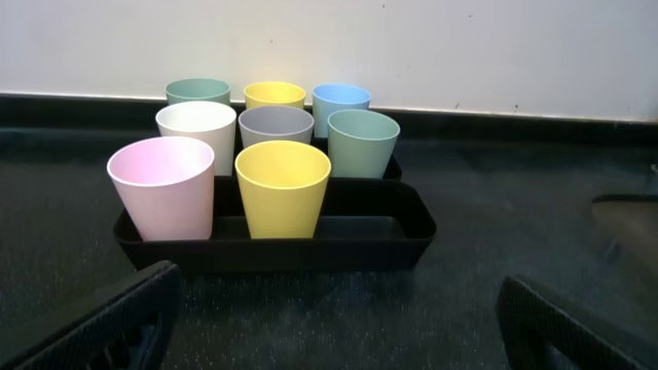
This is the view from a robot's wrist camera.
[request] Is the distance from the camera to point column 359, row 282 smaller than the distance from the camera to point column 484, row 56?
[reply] yes
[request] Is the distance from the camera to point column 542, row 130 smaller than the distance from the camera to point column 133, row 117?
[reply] no
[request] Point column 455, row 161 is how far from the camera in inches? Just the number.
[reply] 18.6
